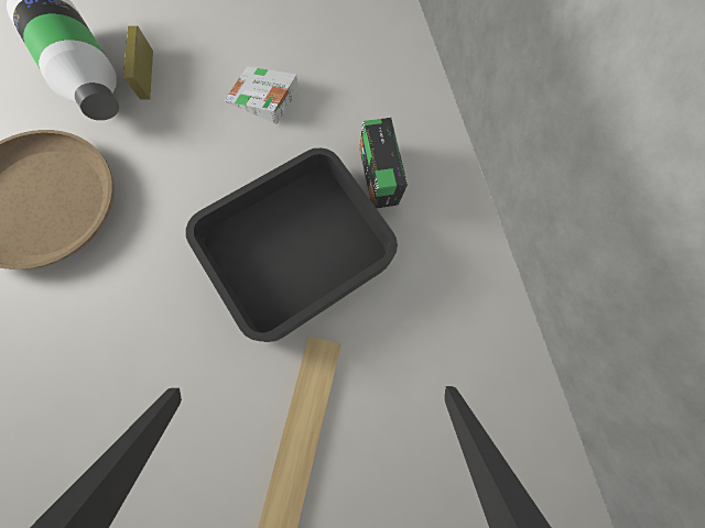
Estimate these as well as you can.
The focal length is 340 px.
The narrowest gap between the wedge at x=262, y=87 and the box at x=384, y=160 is 9 cm.
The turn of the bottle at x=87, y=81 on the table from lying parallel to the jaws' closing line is 56 deg.
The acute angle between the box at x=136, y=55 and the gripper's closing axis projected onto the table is 85 deg.
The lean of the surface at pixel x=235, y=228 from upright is 90 deg.
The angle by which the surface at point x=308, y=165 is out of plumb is 1 deg.
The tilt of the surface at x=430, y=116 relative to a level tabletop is 0 deg.
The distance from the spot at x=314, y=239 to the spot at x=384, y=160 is 9 cm.
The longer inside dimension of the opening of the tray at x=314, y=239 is 13 cm.
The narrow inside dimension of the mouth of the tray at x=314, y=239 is 11 cm.
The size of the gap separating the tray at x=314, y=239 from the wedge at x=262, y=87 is 6 cm.
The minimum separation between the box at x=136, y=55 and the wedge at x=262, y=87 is 7 cm.
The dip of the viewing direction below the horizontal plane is 76 deg.
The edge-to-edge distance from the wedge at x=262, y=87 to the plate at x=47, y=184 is 12 cm.
